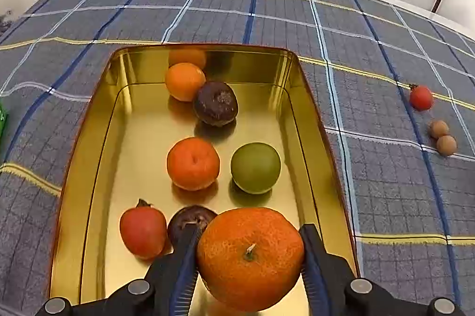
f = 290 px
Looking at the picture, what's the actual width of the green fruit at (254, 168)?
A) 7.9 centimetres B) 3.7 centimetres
B

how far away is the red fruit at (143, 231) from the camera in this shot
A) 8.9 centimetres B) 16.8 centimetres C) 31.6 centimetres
B

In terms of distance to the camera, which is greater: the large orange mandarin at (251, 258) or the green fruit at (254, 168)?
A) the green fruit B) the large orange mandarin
A

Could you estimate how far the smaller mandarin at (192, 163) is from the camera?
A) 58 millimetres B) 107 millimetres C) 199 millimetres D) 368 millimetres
C

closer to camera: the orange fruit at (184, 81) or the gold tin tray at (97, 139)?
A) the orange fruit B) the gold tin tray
B

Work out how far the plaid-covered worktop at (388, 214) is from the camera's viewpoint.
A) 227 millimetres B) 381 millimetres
A

